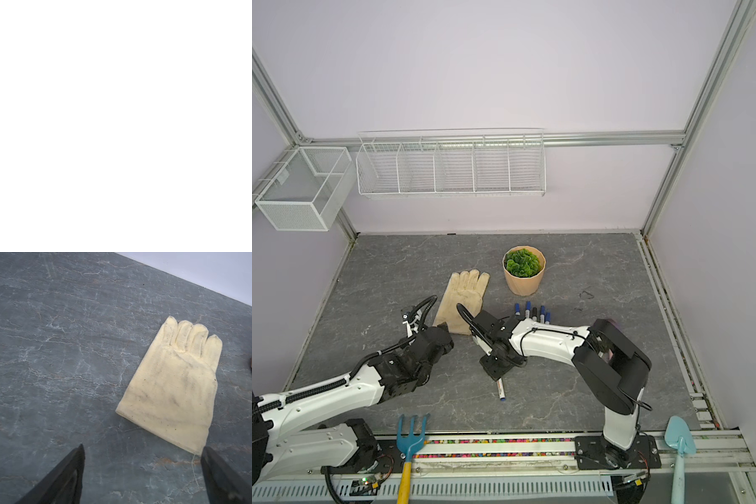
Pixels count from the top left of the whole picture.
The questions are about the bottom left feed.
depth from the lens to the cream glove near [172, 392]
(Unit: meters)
0.231 meters
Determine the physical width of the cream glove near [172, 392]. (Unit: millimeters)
133 millimeters
